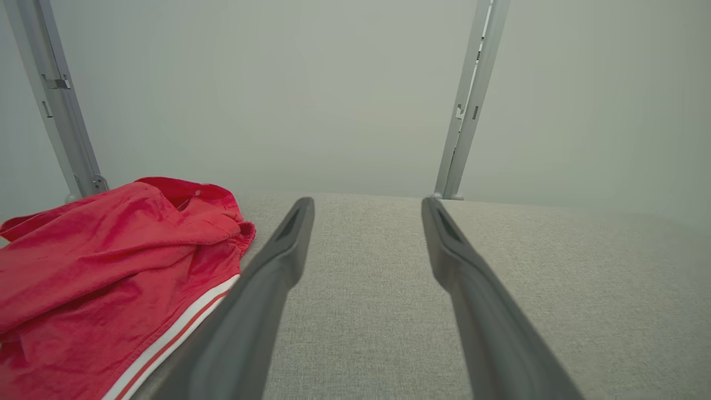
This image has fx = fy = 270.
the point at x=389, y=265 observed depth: 315 millimetres
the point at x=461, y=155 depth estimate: 759 millimetres
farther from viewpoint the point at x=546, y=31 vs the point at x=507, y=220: the point at x=546, y=31
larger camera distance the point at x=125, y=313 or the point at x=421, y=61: the point at x=421, y=61
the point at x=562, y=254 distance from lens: 359 millimetres
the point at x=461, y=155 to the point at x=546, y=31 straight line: 350 millimetres
